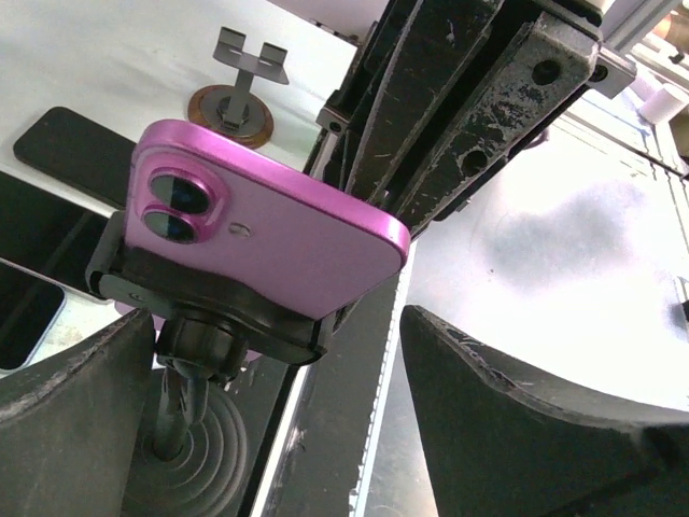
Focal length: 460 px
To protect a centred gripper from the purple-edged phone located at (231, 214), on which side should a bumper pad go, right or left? Left.
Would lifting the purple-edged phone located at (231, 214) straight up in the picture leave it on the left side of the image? Yes.
